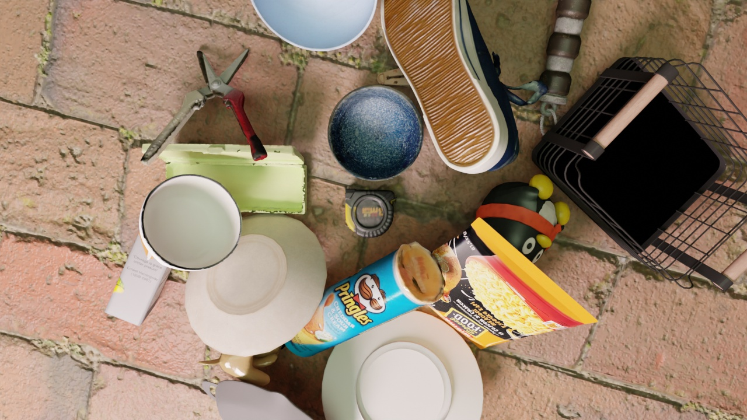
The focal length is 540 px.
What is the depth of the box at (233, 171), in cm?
68.3
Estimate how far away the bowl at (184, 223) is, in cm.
64.3
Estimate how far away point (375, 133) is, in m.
0.632
